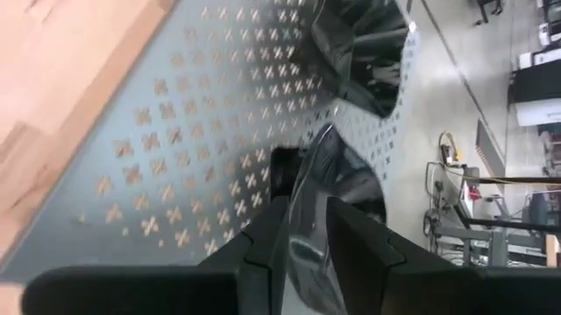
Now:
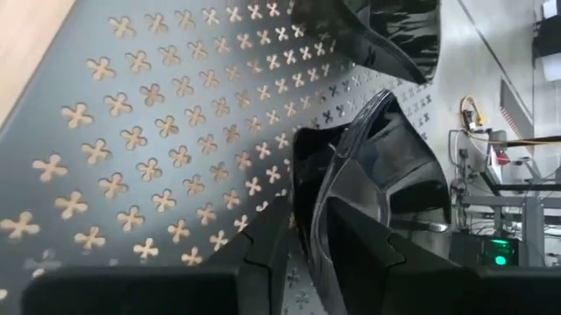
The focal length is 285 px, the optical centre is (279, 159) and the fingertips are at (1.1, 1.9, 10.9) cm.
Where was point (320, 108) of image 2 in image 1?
[305, 128]
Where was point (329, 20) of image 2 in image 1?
[316, 64]
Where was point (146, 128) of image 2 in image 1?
[161, 135]
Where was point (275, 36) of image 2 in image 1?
[277, 72]
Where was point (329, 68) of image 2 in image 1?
[315, 98]
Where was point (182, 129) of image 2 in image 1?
[185, 139]
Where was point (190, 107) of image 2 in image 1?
[194, 122]
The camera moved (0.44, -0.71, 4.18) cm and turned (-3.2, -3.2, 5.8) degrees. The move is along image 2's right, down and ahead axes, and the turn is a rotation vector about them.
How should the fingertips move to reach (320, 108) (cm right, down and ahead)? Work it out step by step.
In image 1: (305, 128)
Lens distortion: small
Without the rotation = (305, 128) rotated by (3.2, 3.2, -5.8) degrees = (317, 108)
Parallax in x = 317 - 320 = -3 px, too small to triangulate
Estimated depth ~ 14.5 cm
Right of the camera = (x - centre x) * depth / focal length = (320 - 279) * 14.5 / 285 = 2.1 cm
Down from the camera = (y - centre y) * depth / focal length = (108 - 159) * 14.5 / 285 = -2.6 cm
From the fingertips = (right, down, depth) - fingertips = (2.1, -2.6, 14.5) - (1.1, 1.9, 10.9) = (1.0, -4.5, 3.6) cm
Is that point where the fingertips would close? no
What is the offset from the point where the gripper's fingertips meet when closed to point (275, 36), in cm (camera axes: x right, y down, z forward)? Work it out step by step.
In image 1: (277, 72)
Lens distortion: small
Without the rotation = (277, 72) rotated by (3.2, 3.2, -5.8) degrees = (283, 54)
Parallax in y = 54 - 36 = 18 px
Pixels from centre = 54 - 159 = -105 px
Depth = (focal length * move down - pixels from centre * move ahead) / parallax = (285 * (-0.71) - (-105) * 4.18) / 18 = (-202.35 - (-438.9)) / 18 = 236.55 / 18 = 13.1 cm
Right of the camera = (x - centre x) * depth / focal length = (275 - 279) * 13.1 / 285 = -0.2 cm
Down from the camera = (y - centre y) * depth / focal length = (36 - 159) * 13.1 / 285 = -5.7 cm
From the fingertips = (right, down, depth) - fingertips = (-0.2, -5.7, 13.1) - (1.1, 1.9, 10.9) = (-1.3, -7.6, 2.2) cm
Is that point where the fingertips would close? no
